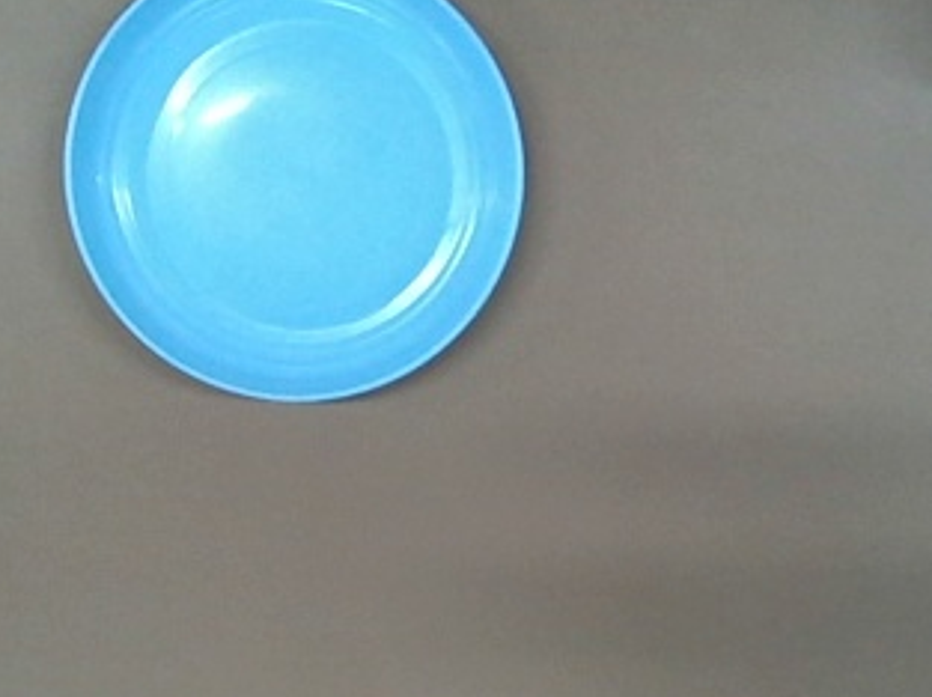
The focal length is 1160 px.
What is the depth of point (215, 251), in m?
0.52
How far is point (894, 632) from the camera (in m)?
0.57
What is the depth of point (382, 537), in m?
0.55
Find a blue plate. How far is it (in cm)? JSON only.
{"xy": [293, 144], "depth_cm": 51.6}
